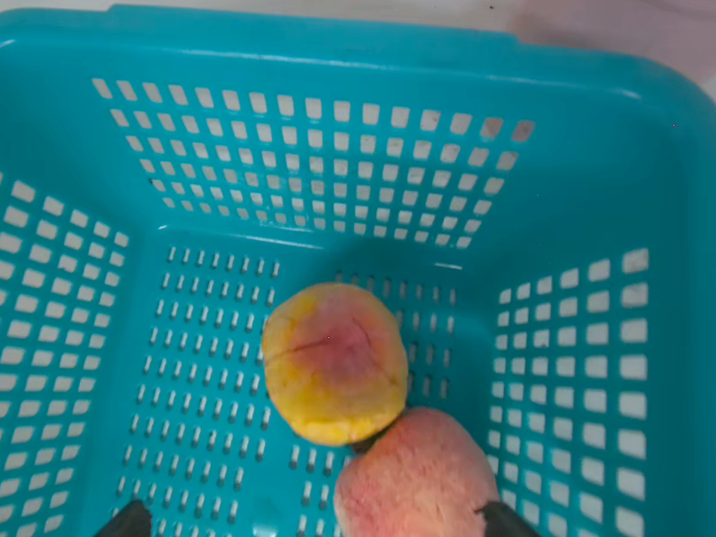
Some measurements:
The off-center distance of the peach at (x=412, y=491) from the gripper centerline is 3.7 centimetres right.
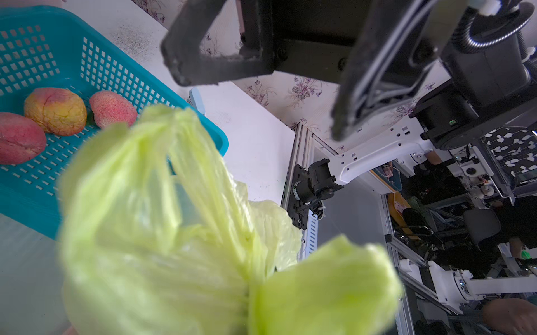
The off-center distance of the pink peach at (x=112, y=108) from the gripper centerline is 26.4 centimetres left.
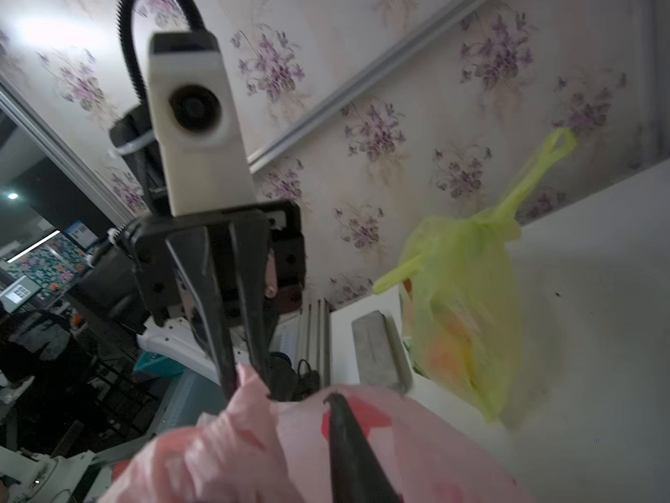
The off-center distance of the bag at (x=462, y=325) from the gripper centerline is 21.0 centimetres right.
